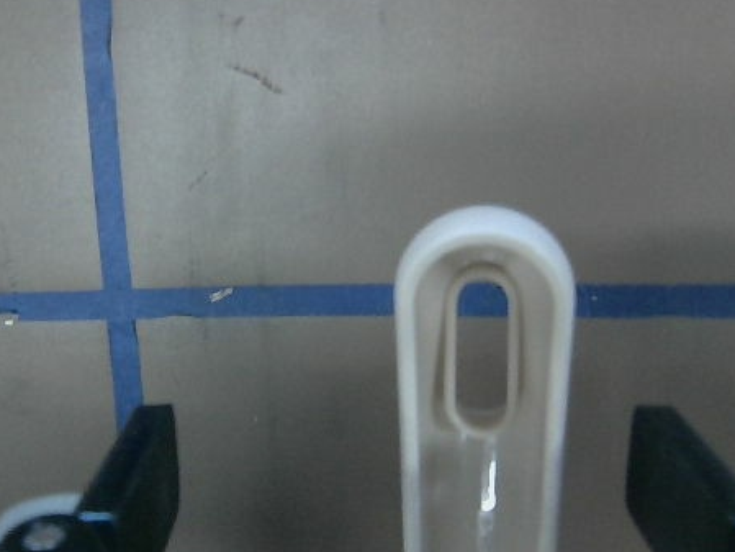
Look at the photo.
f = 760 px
(1) From where this photo was taken, how far away is the surface at (2, 407), in centimeters? Number only.
Solution: 25.4
(2) Which object has the greater depth, the surface at (390, 18) or the surface at (683, 487)?
Solution: surface at (390, 18)
(3) How far away does the surface at (706, 256) sit from the point where this was shot, in centimeters? Number only.
Solution: 21.5
(4) How much distance separates the camera from the surface at (414, 230), in centimeters? Number only.
Solution: 22.7
(5) Quick check: how far is the surface at (414, 230) from the surface at (169, 135), in centimeters? Number only.
Solution: 8.3
(6) Estimate the distance from the camera to the surface at (169, 135). I need it in centimeters. Number only.
Solution: 23.6
(7) Distance of the surface at (683, 487) relative to the surface at (390, 18), in centimeters? Number only.
Solution: 15.3
(8) Where along the depth axis is the surface at (671, 217), counting from the camera, in centimeters? Number only.
Solution: 21.5
